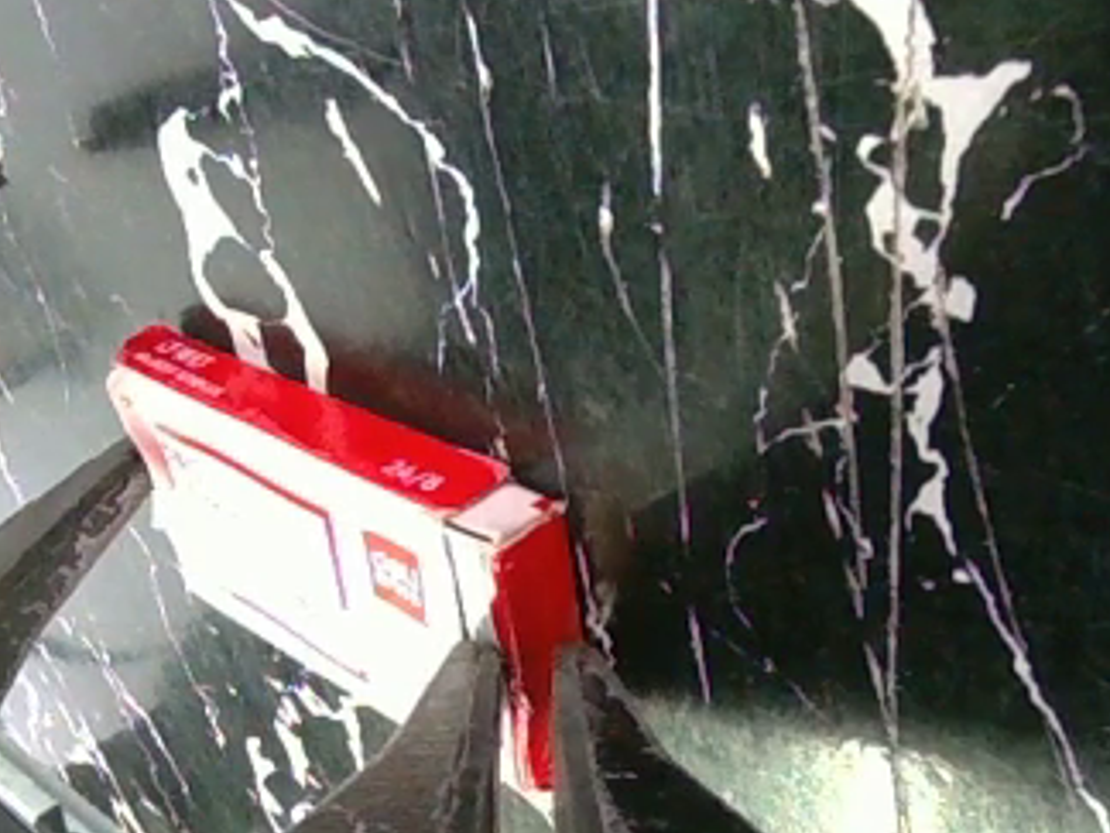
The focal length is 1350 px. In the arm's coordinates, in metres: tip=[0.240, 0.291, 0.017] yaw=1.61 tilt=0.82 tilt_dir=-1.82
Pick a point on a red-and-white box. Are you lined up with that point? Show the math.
Red-and-white box: pixel (371, 543)
Going straight down, the gripper lands at: (532, 679)
Error right in the picture ≈ -0.021 m
Error up in the picture ≈ 0.012 m
Picture right, in the arm's axes = (cos(yaw), sin(yaw)) = (cos(1.61), sin(1.61)) = (-0.039, 0.999)
Picture up, in the arm's axes = (-sin(yaw), cos(yaw)) = (-0.999, -0.039)
Move = error right × picture right + error up × picture up = -0.021 × (-0.039, 0.999) + 0.012 × (-0.999, -0.039) = (-0.011, -0.021) m
Goal = tip + move = (0.240, 0.291) + (-0.011, -0.021) = (0.229, 0.270) m
Length of the move = √((-0.011)² + (-0.021)²) = 0.024 m
Lined up (within 0.02 m)? 0.024 ≥ 0.02, so no
